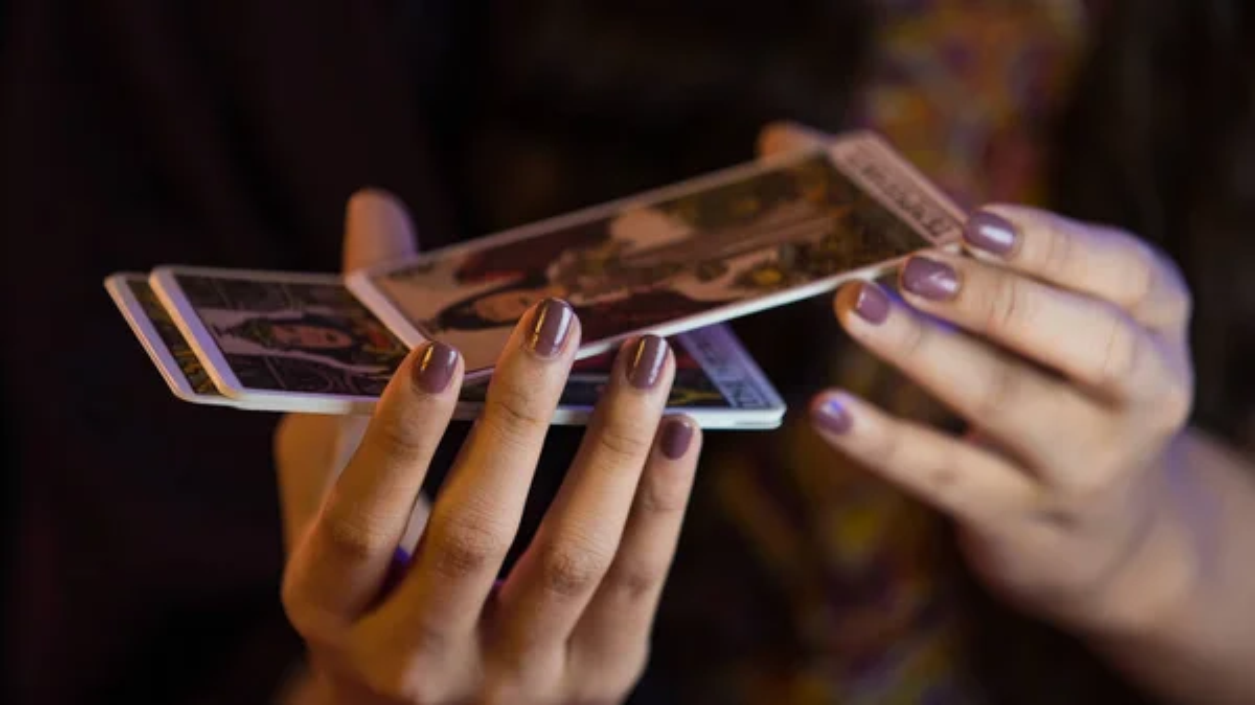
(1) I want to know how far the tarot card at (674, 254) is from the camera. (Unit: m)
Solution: 0.382 m
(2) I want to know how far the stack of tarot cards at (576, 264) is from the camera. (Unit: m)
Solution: 0.381 m
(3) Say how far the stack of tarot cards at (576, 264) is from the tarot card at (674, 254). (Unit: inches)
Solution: 0.8 in
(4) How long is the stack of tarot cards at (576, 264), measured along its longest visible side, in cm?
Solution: 15.5 cm
